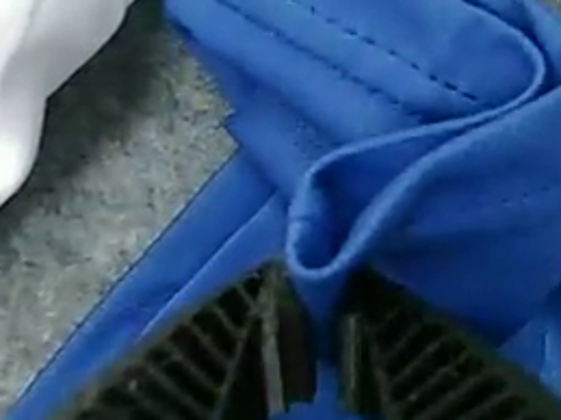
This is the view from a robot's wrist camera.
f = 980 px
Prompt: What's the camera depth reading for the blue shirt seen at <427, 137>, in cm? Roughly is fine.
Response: 12 cm.

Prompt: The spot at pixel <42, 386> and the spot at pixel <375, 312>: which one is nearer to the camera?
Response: The spot at pixel <375, 312>.

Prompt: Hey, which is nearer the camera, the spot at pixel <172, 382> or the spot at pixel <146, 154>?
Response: The spot at pixel <172, 382>.

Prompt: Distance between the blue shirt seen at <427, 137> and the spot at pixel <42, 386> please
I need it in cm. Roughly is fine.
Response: 9 cm.

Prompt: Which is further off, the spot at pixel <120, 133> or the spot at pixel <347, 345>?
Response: The spot at pixel <120, 133>.

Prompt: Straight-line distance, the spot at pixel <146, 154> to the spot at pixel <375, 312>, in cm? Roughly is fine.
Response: 6 cm.

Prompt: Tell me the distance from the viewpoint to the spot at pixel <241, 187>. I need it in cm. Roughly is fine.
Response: 17 cm.

